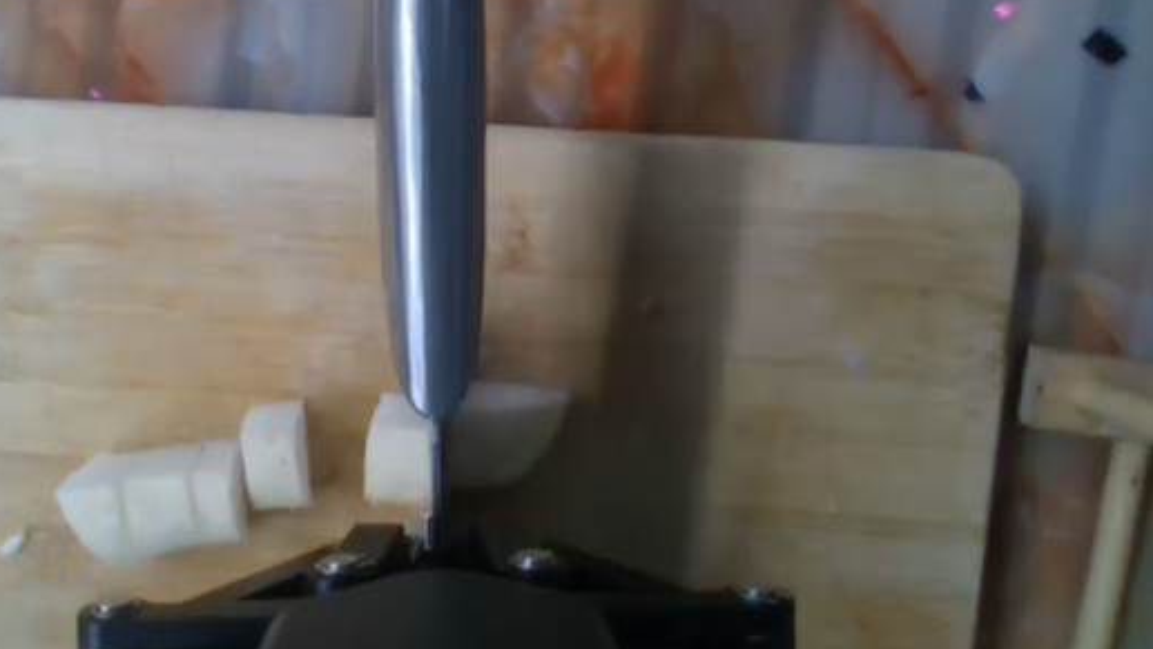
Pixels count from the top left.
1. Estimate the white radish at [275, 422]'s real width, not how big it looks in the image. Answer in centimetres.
1.6 centimetres
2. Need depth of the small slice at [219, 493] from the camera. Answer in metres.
0.252 metres
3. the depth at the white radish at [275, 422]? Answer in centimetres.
25.7 centimetres
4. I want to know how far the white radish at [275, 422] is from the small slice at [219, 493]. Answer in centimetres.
2.2 centimetres
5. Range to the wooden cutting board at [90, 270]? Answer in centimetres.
27.7 centimetres
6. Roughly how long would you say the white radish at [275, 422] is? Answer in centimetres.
2.7 centimetres
